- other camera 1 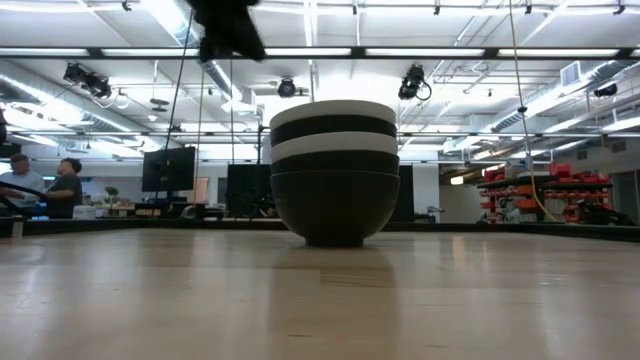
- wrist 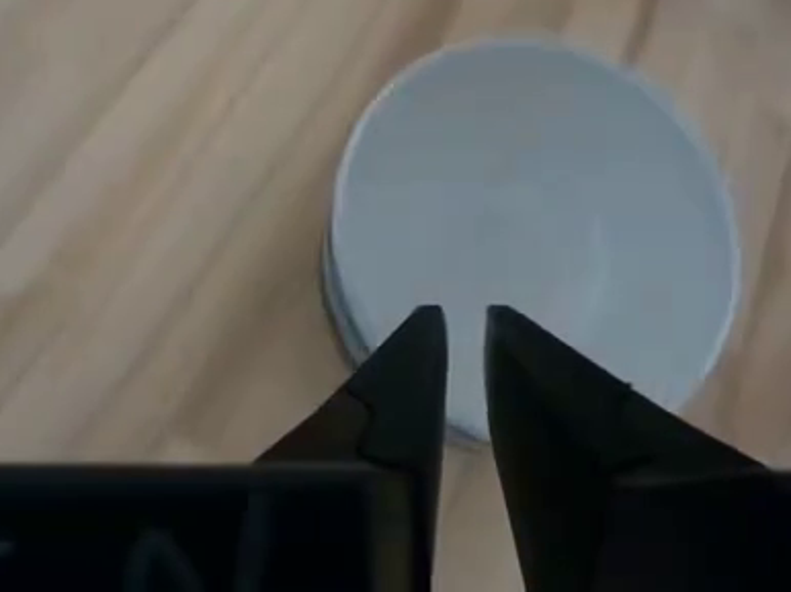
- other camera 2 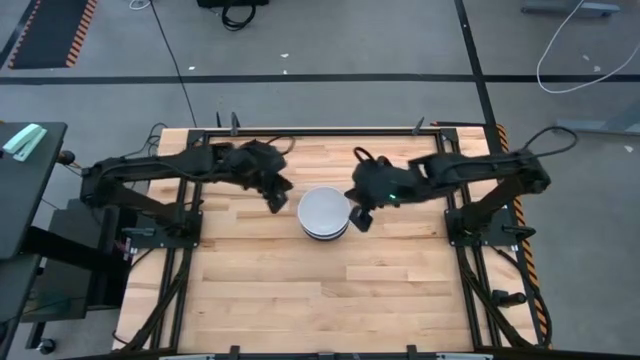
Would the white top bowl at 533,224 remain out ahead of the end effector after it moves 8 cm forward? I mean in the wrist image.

Yes

